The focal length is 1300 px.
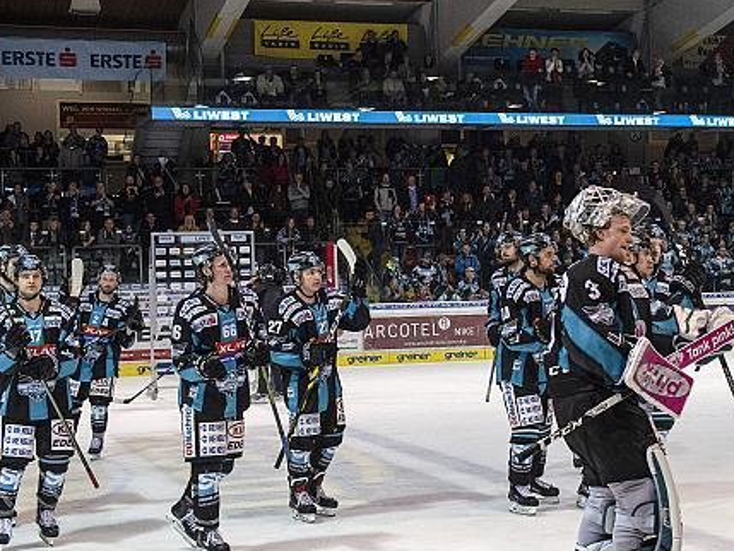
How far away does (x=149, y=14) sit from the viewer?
91.6 ft

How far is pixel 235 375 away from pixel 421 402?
8083mm

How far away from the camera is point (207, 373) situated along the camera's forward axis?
681 centimetres

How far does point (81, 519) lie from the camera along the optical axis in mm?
8442

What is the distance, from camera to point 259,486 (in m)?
9.48

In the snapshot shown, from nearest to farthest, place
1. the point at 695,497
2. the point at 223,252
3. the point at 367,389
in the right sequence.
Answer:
the point at 223,252
the point at 695,497
the point at 367,389

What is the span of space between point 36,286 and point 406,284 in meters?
14.4

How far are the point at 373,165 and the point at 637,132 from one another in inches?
280

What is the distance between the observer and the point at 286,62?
28822 millimetres

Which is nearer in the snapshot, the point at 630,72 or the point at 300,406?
the point at 300,406

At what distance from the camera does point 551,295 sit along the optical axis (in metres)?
8.33

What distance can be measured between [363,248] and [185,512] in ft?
52.4

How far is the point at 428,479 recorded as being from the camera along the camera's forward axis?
957cm

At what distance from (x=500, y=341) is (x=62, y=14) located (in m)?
21.5

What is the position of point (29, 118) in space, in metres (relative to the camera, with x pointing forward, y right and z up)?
(28.41, -7.28, 3.38)

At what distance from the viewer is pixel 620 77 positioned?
26.7m

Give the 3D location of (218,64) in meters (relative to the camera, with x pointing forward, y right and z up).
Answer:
(26.65, -3.02, 4.29)

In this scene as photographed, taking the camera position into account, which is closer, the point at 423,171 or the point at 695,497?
the point at 695,497

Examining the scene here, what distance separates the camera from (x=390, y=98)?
25219mm

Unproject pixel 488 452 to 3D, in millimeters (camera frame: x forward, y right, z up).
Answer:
(10807, 1018, -1484)

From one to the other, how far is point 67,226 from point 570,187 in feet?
33.3

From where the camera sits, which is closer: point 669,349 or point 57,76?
point 669,349

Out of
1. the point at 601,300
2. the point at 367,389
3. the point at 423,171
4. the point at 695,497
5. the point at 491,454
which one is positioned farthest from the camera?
the point at 423,171
